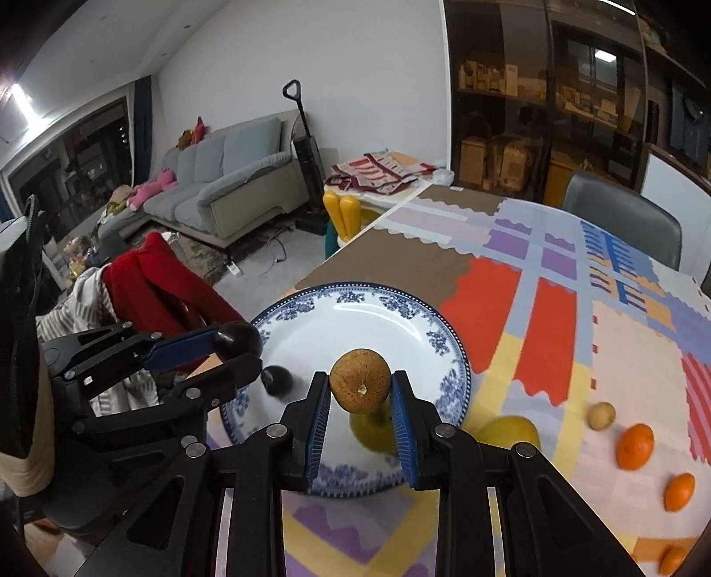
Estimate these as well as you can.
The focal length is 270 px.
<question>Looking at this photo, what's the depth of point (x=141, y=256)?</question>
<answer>33.3 cm</answer>
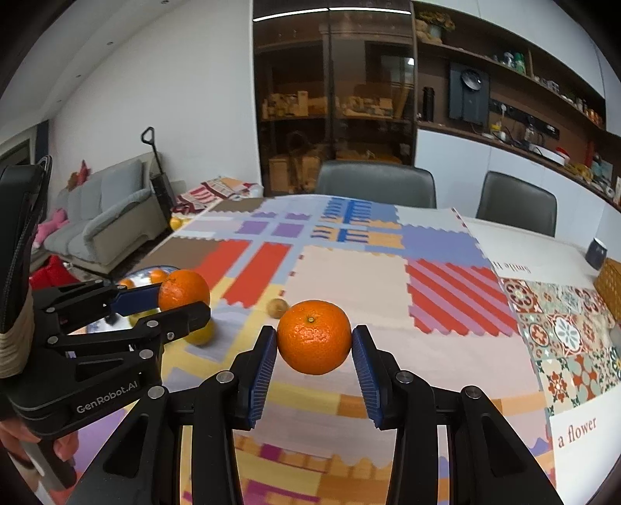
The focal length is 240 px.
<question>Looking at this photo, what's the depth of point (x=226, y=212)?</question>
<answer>61.7 cm</answer>
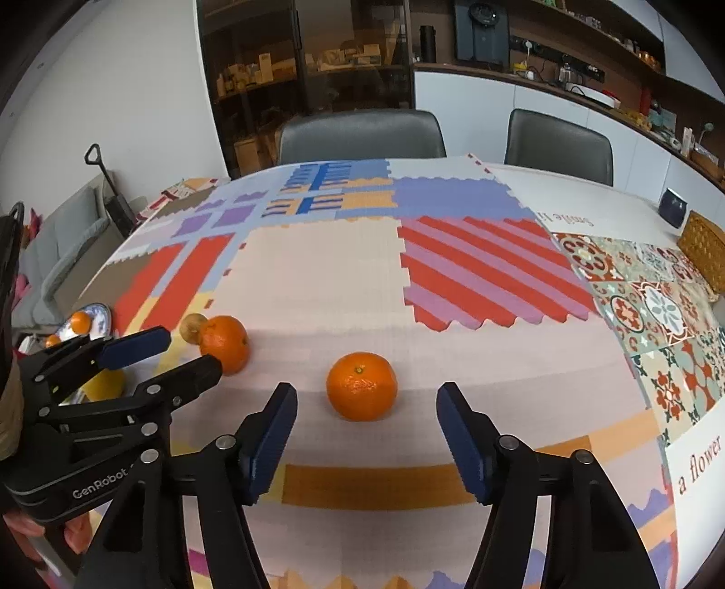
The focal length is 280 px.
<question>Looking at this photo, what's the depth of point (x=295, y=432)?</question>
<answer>15.4 cm</answer>
